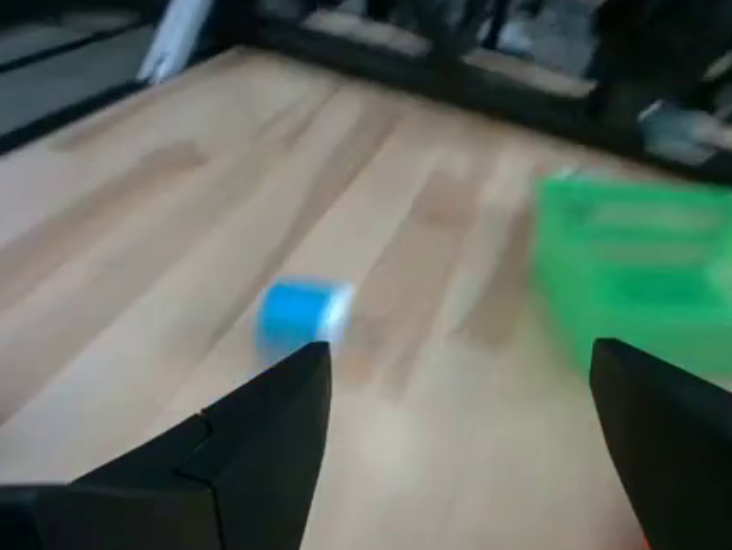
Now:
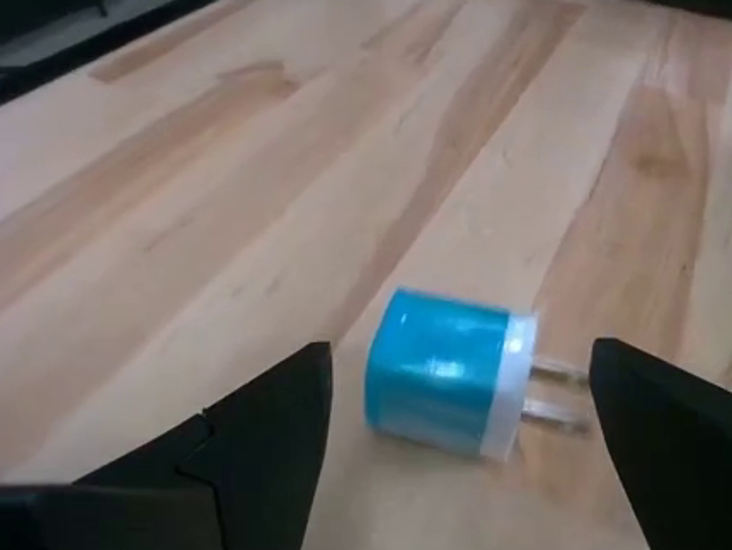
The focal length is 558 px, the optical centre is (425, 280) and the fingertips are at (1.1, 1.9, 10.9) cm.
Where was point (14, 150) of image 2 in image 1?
out of view
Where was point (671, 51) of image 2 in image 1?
[462, 147]
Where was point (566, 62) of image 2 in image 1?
[389, 157]
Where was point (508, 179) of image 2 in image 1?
[346, 227]
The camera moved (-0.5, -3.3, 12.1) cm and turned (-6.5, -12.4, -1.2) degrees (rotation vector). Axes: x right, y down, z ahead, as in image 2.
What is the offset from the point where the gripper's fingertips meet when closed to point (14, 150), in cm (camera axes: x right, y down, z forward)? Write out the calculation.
Match in image 1: out of view, so can't triangulate
Depth by eye ≈ 21.0 cm
Right of the camera ≈ -15.7 cm
Down from the camera ≈ -5.0 cm
From the fingertips = (right, down, depth) - fingertips = (-15.7, -5.0, 21.0) - (1.1, 1.9, 10.9) = (-16.8, -6.9, 10.1) cm
Would closing now pinch that exact spot? no
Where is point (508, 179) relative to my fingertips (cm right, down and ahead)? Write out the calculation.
Match in image 1: (346, 227)
Lens distortion: small
Without the rotation = (346, 227) rotated by (6.5, 12.4, 1.2) degrees = (469, 162)
Disparity in x = 469 - 508 = -39 px
Pixels from centre = 469 - 425 = 44 px
Depth = (focal length × move right - pixels from centre × move ahead) / disparity = (558 × (-0.5) - 44 × 12.1) / (-39) = (-279 - 532.4) / (-39) = -811.4 / (-39) = 20.8 cm
Right of the camera = (x - centre x) × depth / focal length = (508 - 425) × 20.8 / 558 = 3.1 cm
Down from the camera = (y - centre y) × depth / focal length = (179 - 280) × 20.8 / 558 = -3.8 cm
From the fingertips = (right, down, depth) - fingertips = (3.1, -3.8, 20.8) - (1.1, 1.9, 10.9) = (2.0, -5.7, 9.9) cm
Would closing now pinch that exact spot? no
